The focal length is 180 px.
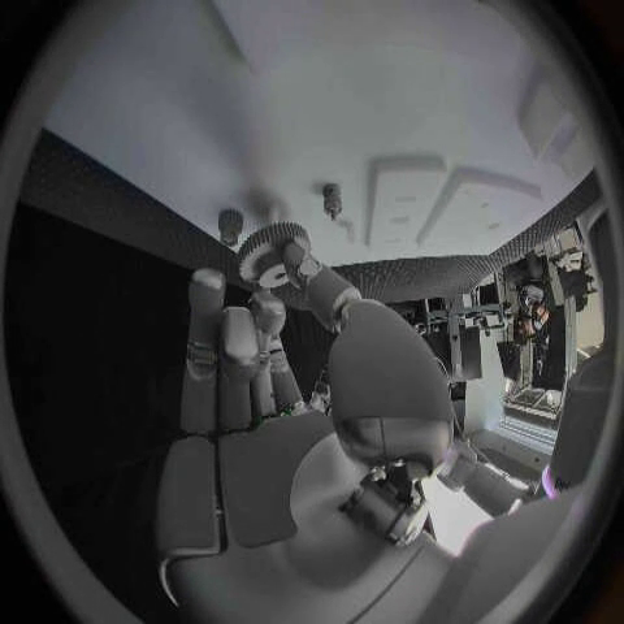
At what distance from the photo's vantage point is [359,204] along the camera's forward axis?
0.439 ft

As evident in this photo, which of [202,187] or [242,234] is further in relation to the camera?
[242,234]

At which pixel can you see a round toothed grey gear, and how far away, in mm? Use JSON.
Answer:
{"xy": [269, 251], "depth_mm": 119}

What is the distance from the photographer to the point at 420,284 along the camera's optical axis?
372mm

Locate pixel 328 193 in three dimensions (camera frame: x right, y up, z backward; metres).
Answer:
(0.015, 0.068, -0.115)

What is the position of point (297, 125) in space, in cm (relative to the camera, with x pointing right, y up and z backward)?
(-0.5, 7.9, -7.3)

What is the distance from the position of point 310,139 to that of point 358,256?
168mm

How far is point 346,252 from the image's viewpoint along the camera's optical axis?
22.2 centimetres

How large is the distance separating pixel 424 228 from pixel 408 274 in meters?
0.18

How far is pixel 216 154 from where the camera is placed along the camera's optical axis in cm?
8.1

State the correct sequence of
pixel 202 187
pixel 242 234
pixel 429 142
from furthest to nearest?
pixel 242 234, pixel 202 187, pixel 429 142

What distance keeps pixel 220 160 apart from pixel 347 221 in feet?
0.38

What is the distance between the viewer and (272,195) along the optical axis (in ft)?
0.40

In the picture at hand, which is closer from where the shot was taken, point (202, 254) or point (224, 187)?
point (224, 187)

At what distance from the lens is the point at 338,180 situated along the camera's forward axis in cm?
11.0

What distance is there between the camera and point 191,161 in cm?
8.1

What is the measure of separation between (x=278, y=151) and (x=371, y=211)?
8.8 cm

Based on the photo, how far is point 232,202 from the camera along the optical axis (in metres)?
0.12
